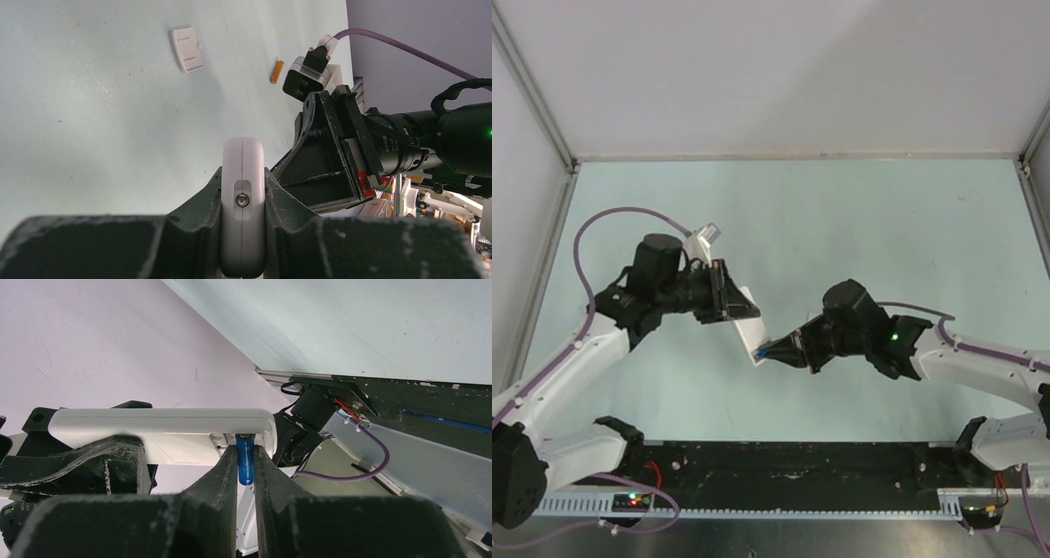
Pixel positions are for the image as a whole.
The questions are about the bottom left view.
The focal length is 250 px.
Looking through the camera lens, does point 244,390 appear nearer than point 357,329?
No

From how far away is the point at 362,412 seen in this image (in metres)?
0.380

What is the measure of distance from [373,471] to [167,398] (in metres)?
0.515

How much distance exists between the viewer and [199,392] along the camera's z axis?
68.4 centimetres

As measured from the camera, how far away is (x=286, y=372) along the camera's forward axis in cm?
51.9

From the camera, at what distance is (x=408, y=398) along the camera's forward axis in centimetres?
27.0

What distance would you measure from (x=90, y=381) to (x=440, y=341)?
675 mm

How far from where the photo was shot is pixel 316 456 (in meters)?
0.836

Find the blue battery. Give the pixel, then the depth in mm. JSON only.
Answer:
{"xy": [245, 459], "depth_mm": 131}

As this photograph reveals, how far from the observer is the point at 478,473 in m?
0.306

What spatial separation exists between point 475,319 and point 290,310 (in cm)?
17.4

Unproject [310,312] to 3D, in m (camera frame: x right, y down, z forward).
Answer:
(0.064, -0.111, 0.258)

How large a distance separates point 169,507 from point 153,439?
0.114m

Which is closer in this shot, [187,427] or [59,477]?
[187,427]

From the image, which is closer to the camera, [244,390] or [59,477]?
[59,477]

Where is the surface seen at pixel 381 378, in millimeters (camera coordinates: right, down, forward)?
(149, -45, 276)

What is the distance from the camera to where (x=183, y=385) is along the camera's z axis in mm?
667

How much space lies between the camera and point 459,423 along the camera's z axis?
24.1 cm
